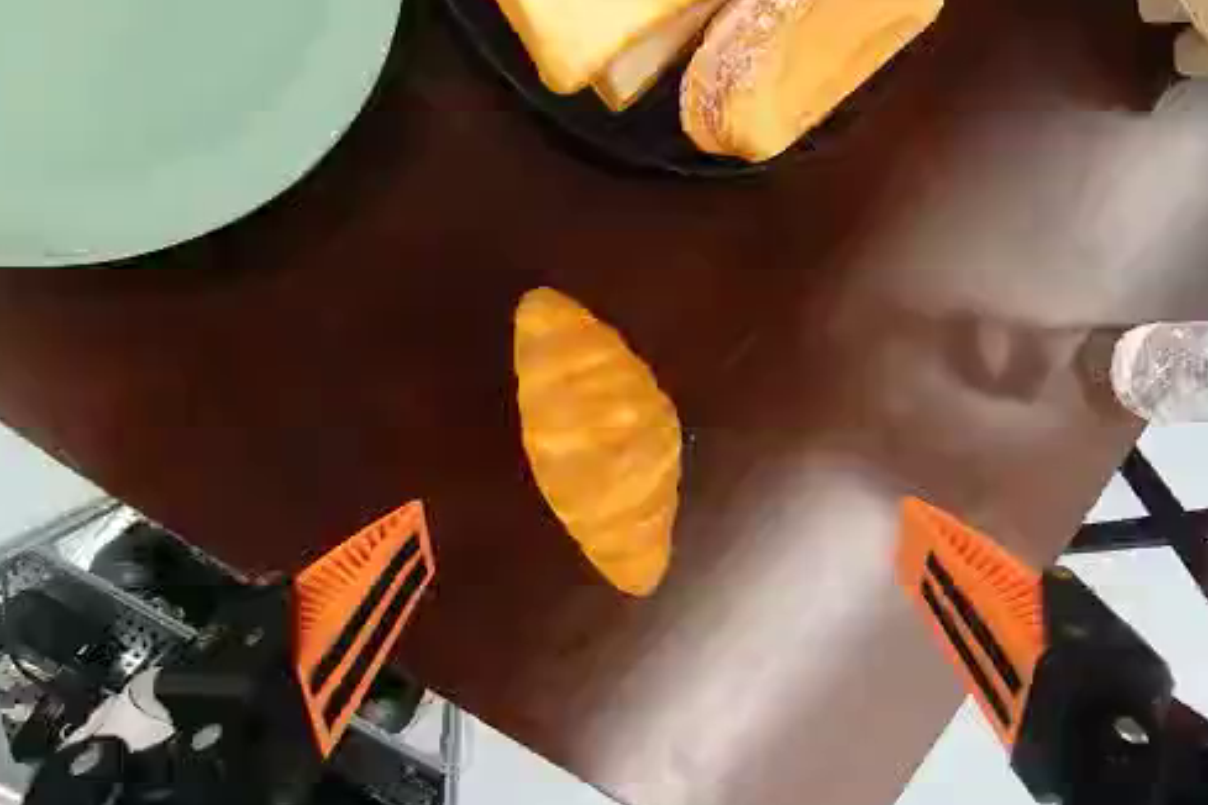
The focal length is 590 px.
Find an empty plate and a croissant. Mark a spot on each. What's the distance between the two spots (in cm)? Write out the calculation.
Empty plate: pixel (95, 3), depth ≈ 21.2 cm
Croissant: pixel (596, 443), depth ≈ 24.0 cm
Offset across the image ≈ 24.8 cm
Depth offset = 24.0 - 21.2 = 2.8 cm
Distance = sqrt(offset across the image^2 + depth offset^2) = sqrt(24.8^2 + 2.8^2) = 25.0 cm
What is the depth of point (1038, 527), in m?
0.370
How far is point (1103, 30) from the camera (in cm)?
35.8
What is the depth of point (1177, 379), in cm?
34.2
